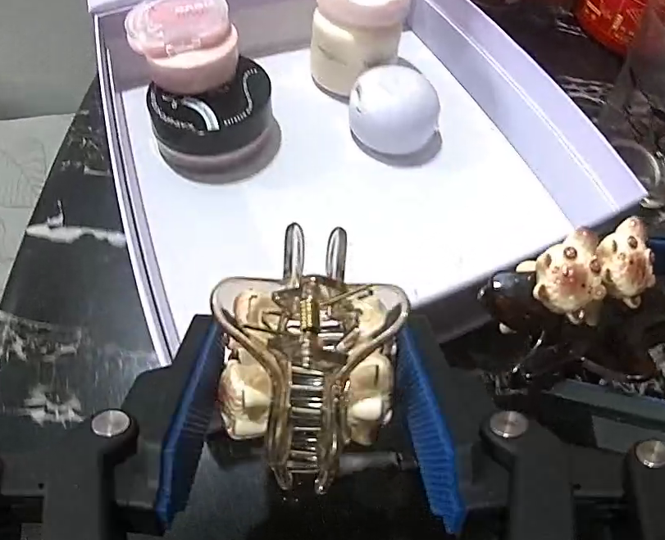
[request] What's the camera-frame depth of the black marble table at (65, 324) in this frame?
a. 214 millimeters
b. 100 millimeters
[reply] a
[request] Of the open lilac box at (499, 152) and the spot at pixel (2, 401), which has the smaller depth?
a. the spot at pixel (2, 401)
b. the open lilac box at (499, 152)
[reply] a
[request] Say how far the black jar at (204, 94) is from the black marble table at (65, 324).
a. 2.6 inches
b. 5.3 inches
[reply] b
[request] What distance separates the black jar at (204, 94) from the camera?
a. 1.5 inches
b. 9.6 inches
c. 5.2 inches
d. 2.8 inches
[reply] b
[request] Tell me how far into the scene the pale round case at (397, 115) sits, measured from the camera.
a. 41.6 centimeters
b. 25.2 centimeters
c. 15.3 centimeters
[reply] b
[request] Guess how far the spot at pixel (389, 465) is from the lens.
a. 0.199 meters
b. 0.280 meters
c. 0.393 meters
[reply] a
